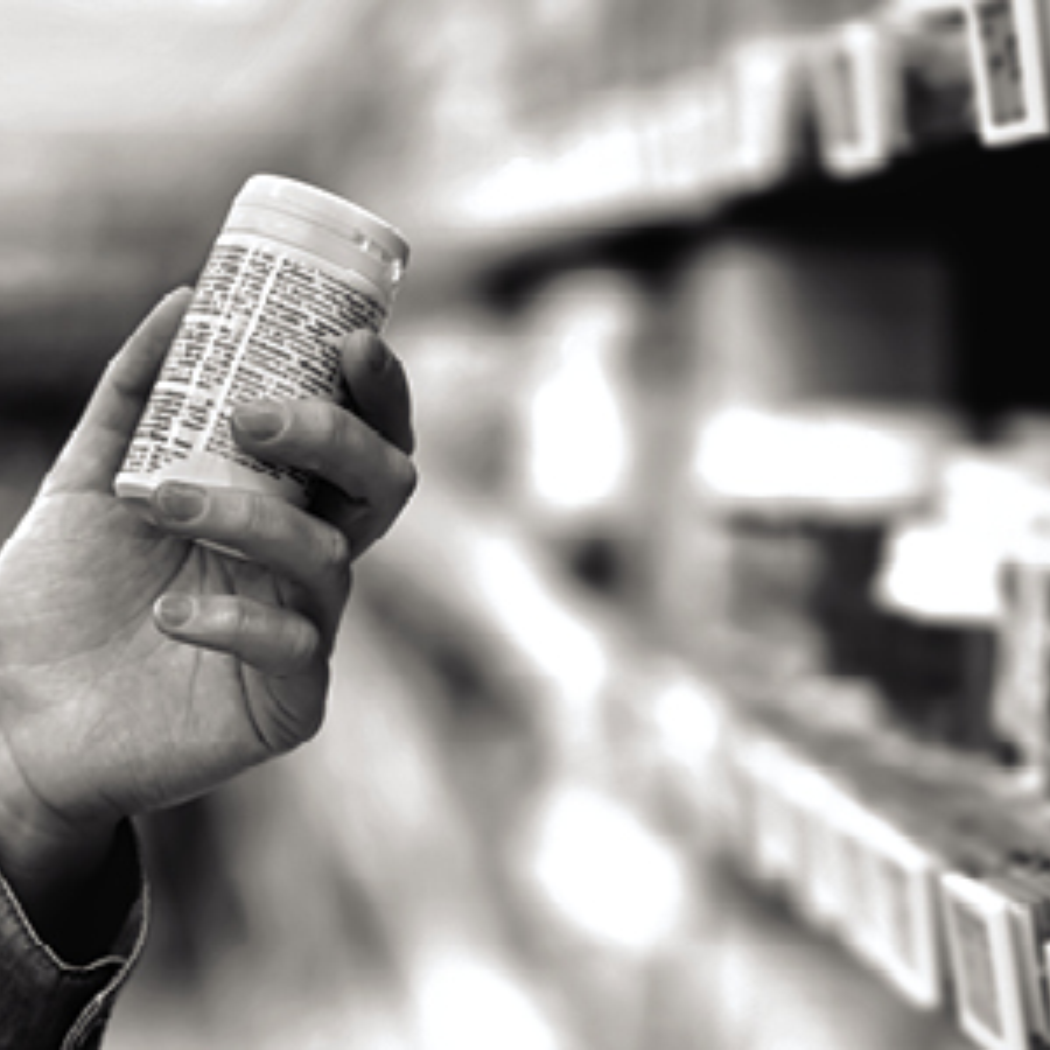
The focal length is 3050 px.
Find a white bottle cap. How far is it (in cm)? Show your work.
Location: (323, 215)
Edge pixels: (243, 187), (407, 250)
Size in pixels = sqrt((407 - 243)^2 + (250 - 187)^2) = 176 px
Physical size: about 4.1 cm
Depth = focal length * physical size / size in pixels = 3050 * 4.1 / 176 = 71.1 cm
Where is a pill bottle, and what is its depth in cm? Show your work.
Location: (264, 334)
Edge pixels: (148, 498), (348, 204)
Size in pixels = sqrt((348 - 148)^2 + (498 - 204)^2) = 356 px
Physical size: about 8.2 cm
Depth = focal length * physical size / size in pixels = 3050 * 8.2 / 356 = 70.3 cm
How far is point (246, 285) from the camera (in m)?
0.704
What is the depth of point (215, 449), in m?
0.697
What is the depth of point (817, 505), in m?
1.010
